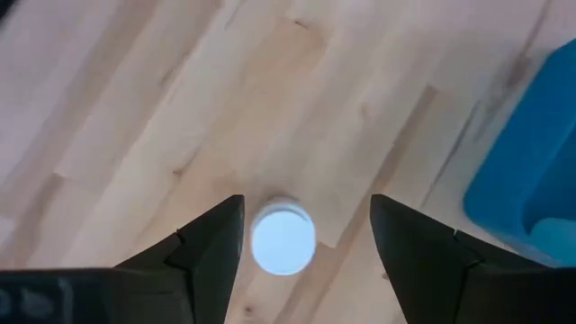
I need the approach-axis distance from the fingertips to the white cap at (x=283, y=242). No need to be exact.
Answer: 4 centimetres.
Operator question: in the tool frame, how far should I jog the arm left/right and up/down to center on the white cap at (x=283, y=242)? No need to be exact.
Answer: Left by 1 centimetre, down by 4 centimetres.
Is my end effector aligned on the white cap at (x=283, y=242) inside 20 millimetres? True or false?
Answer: False.
